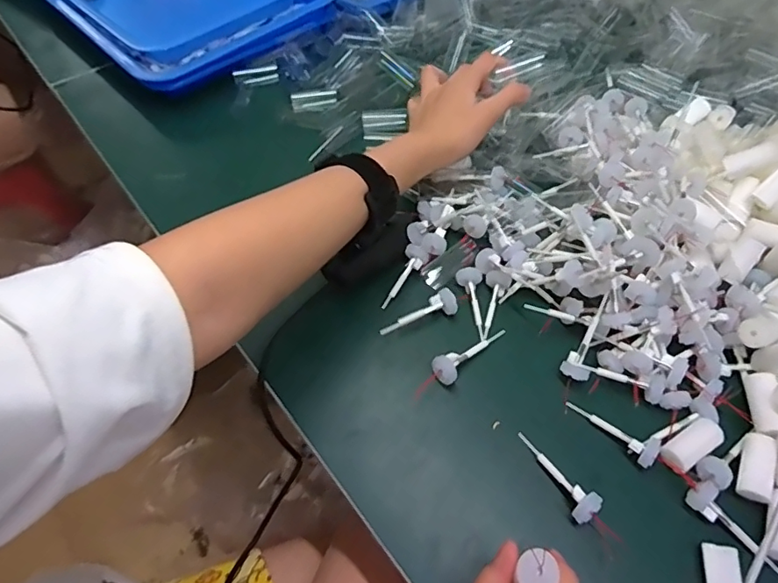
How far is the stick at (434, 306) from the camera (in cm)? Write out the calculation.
Opposite edges: (381, 335), (450, 290)
True span ≈ 6.5 cm
Apparent span = √((450 − 381)² + (335 − 290)²) = 82 px
Focal length ≈ 520 px
Depth = focal length × true span / apparent span = 520 × 6.5 / 82 = 41.2 cm
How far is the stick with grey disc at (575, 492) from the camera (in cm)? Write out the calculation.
Opposite edges: (518, 436), (602, 504)
True span ≈ 7.2 cm
Apparent span = √((602 − 518)² + (504 − 436)²) = 108 px
Depth = focal length × true span / apparent span = 520 × 7.2 / 108 = 34.7 cm
